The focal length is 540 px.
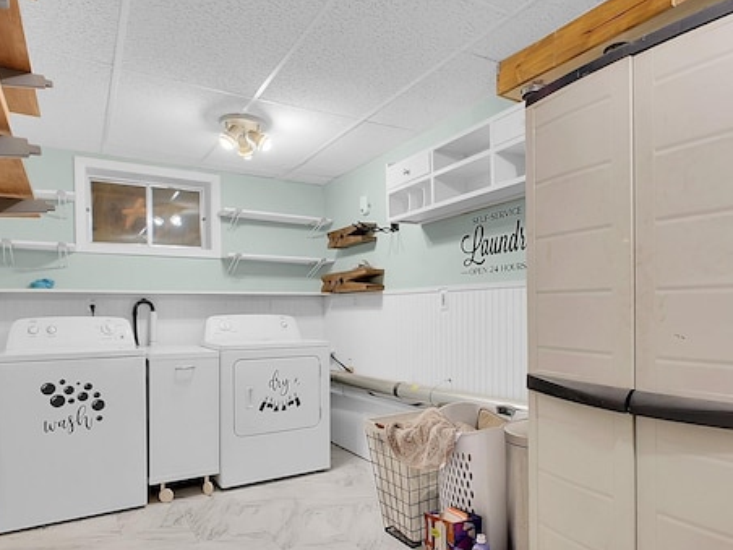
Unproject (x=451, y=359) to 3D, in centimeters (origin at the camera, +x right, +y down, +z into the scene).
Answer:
(54, 53, 333)

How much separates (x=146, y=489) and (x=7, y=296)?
5.62 ft

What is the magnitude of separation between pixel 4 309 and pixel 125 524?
1843mm

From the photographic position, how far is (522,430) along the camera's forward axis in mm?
2077

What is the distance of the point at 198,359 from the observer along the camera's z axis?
346 centimetres

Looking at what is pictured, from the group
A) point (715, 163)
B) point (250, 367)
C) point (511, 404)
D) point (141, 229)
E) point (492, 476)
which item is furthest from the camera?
point (141, 229)

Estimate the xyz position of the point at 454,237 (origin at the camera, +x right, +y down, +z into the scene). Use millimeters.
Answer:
(560, -229, 3370)

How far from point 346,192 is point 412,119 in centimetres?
133

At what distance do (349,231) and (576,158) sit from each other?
2.93 meters

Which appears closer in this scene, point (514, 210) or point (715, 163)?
point (715, 163)

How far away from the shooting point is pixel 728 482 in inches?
44.1

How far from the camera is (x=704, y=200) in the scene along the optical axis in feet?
3.93

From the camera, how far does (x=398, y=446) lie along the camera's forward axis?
237 centimetres

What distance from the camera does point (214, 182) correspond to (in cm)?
455

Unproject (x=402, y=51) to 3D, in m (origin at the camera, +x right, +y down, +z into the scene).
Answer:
(0.18, -1.02, 2.57)

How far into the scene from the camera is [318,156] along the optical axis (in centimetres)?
416

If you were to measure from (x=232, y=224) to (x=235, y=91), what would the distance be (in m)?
1.68

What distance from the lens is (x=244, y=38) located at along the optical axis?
248 centimetres

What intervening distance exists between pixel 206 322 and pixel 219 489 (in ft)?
4.45

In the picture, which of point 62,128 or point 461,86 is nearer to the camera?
point 461,86

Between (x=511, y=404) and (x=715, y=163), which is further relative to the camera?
(x=511, y=404)

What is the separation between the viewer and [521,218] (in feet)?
9.27

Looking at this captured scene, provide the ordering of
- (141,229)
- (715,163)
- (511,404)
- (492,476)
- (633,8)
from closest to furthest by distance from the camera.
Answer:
(715,163)
(633,8)
(492,476)
(511,404)
(141,229)
